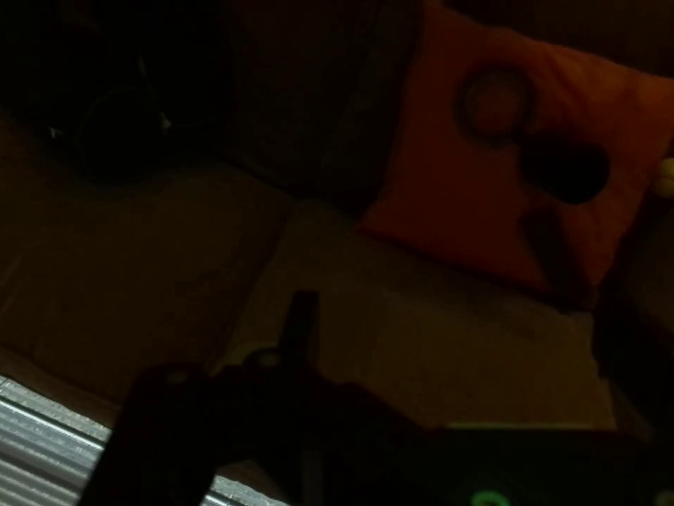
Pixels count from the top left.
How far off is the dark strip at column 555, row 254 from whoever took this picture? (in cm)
about 80.5 cm

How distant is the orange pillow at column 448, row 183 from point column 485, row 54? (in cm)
about 19.3 cm

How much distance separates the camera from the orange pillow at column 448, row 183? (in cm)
about 80.2 cm

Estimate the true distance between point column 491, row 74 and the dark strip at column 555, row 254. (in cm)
about 29.6 cm

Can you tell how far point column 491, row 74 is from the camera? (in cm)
about 73.0 cm

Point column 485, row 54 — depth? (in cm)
about 73.5 cm

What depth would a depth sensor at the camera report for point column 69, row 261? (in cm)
about 80.6 cm

